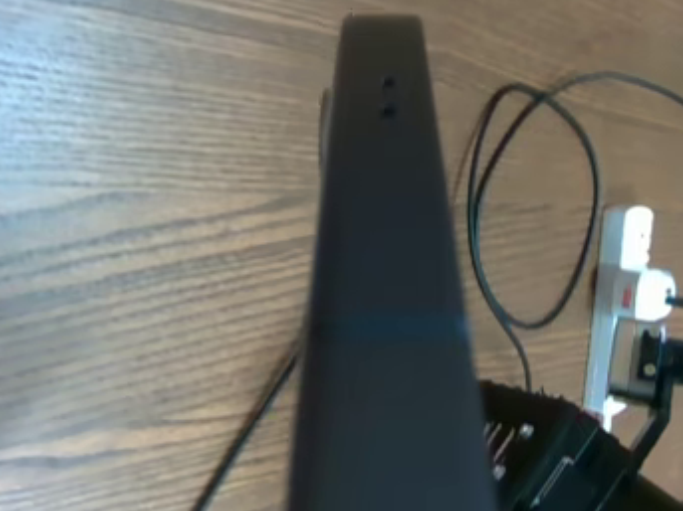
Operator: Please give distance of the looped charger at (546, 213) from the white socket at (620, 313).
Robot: 12.8 cm.
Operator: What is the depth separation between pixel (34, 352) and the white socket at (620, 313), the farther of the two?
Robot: 27.8 cm.
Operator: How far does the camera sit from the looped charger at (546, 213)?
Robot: 54.8 cm.
